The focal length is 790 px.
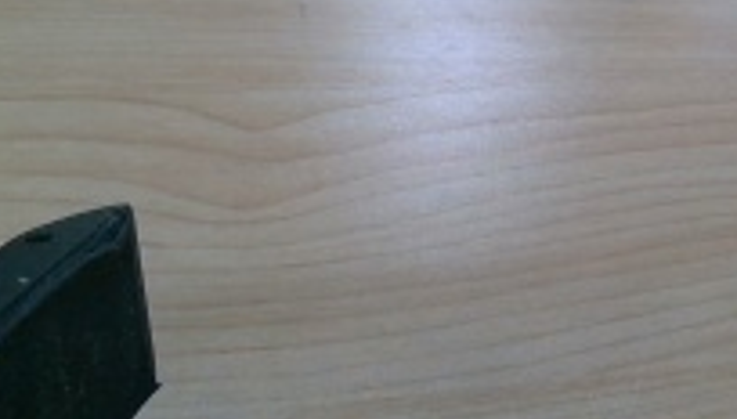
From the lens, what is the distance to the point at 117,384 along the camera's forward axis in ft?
0.288

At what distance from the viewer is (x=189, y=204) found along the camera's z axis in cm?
16.5

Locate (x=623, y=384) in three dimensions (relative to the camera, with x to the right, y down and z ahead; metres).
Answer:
(0.047, 0.032, 0.139)

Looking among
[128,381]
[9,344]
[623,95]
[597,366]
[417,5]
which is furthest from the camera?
[417,5]

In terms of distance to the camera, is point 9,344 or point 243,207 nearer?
point 9,344

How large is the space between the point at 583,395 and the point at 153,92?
119 millimetres

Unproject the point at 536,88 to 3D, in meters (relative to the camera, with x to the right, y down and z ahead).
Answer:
(0.044, -0.031, 0.201)

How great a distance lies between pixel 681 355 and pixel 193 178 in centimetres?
10.5

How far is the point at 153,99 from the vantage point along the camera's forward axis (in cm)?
18.8

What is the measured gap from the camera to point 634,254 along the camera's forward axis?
162mm

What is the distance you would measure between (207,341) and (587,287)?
0.074 meters

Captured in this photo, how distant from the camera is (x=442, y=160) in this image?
17.9 centimetres

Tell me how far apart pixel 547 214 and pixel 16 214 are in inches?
4.24

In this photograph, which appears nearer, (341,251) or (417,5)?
(341,251)

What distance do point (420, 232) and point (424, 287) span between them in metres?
0.014

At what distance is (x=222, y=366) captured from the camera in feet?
0.455

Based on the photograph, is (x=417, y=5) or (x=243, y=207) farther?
(x=417, y=5)

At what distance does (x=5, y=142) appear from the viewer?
0.175 metres

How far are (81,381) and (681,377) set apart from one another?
106mm

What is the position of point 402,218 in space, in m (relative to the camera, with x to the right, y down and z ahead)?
(0.008, 0.002, 0.165)

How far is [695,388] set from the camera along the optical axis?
0.139 metres

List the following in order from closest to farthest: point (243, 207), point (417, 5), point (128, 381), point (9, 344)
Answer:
point (9, 344) → point (128, 381) → point (243, 207) → point (417, 5)

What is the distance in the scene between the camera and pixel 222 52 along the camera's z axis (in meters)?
0.203
